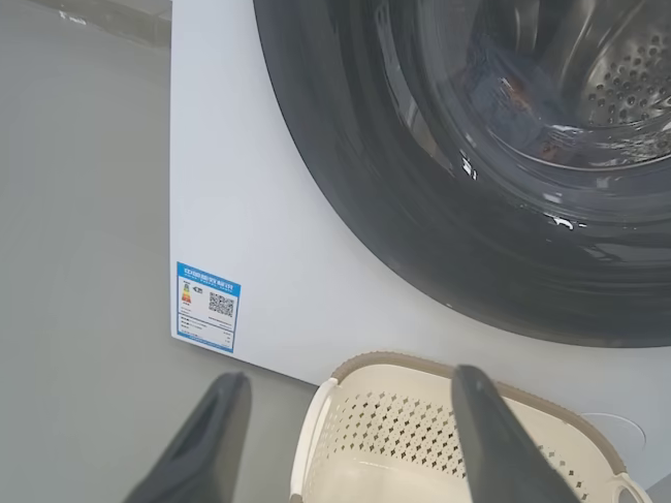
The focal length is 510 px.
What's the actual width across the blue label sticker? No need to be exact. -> Approx. 6 centimeters.
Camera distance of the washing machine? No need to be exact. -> Approx. 35 centimeters.
